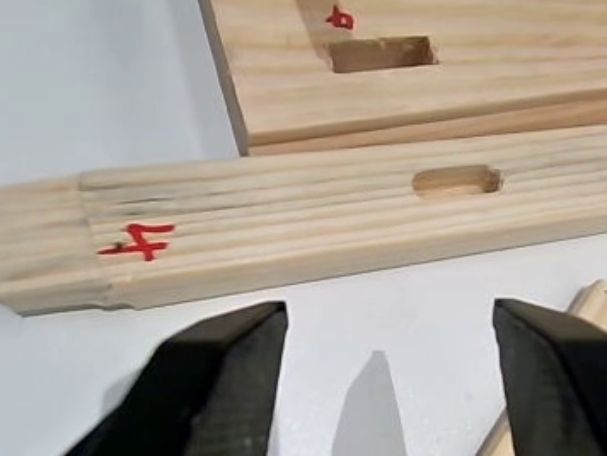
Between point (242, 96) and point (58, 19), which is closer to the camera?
point (242, 96)

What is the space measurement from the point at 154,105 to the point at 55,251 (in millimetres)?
70

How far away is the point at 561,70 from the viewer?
18.5 cm

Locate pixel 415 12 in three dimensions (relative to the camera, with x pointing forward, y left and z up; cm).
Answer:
(19.0, -4.0, 7.6)

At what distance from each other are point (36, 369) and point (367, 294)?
95mm

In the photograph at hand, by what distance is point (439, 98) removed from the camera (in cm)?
17.5

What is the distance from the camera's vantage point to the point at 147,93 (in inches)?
7.73

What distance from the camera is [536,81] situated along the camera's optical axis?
0.597 ft

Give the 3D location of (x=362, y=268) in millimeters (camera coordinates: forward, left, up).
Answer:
(167, -19, -13)

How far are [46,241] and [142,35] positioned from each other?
96mm

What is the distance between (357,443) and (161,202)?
0.09m

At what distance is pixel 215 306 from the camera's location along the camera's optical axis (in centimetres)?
16.2

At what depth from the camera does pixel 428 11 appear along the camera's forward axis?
0.19 m

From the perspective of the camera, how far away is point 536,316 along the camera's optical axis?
82 millimetres

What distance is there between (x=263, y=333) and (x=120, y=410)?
0.093ft

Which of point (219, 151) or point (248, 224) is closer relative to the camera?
point (248, 224)

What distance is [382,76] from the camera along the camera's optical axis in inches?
6.93

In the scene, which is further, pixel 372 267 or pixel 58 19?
pixel 58 19

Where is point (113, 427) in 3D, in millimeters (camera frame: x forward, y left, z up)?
(66, 23, -25)

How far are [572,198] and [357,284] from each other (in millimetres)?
80

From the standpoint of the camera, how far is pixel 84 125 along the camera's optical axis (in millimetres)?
188
